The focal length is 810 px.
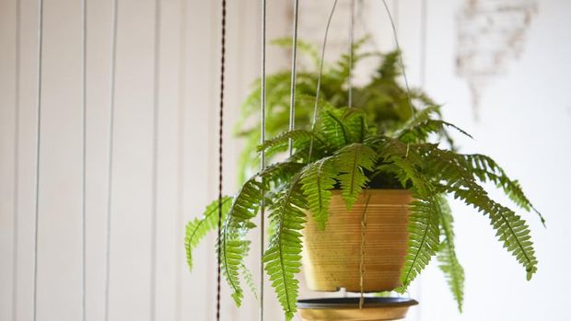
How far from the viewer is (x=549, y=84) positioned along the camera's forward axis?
266 centimetres

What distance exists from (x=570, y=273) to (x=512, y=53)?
0.78 metres

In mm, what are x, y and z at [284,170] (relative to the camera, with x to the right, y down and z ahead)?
(-3, 19, 1488)

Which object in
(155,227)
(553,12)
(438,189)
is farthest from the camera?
(155,227)

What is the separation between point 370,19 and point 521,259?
2278 mm

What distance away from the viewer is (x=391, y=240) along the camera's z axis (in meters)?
1.49

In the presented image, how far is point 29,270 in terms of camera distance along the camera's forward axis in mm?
2707

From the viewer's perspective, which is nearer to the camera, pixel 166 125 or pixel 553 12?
pixel 553 12

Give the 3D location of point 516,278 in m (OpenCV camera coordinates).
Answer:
(0.78, 0.40, 2.73)

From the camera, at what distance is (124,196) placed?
10.0 feet

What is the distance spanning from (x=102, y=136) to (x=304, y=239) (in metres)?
1.62

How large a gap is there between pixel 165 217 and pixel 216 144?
39 cm

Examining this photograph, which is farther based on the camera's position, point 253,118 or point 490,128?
point 253,118

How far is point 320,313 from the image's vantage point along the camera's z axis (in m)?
1.46

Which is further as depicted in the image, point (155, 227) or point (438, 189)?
point (155, 227)

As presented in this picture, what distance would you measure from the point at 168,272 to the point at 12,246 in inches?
26.0

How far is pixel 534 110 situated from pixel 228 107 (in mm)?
1318

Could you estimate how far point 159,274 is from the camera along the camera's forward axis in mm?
3135

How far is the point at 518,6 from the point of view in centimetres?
276

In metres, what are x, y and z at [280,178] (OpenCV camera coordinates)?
(-0.01, 0.03, 1.50)

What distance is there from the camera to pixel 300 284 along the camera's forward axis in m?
3.43

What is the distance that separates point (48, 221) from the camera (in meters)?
2.81

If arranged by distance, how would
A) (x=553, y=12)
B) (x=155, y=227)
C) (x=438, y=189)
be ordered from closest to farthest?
1. (x=438, y=189)
2. (x=553, y=12)
3. (x=155, y=227)
